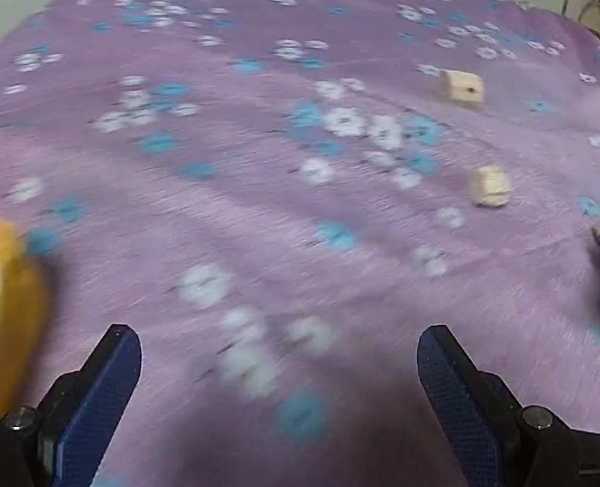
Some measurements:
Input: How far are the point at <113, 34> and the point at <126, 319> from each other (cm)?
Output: 32.4 cm
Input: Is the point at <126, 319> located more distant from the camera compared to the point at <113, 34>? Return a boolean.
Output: False
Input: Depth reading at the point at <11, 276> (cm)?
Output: 15.1 cm
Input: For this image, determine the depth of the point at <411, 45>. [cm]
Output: 38.5 cm
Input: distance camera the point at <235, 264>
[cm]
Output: 20.7 cm
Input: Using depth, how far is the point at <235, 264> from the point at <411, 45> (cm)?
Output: 30.7 cm
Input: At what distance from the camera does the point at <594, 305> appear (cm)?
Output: 19.6 cm
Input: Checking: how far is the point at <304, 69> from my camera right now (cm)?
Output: 34.2 cm
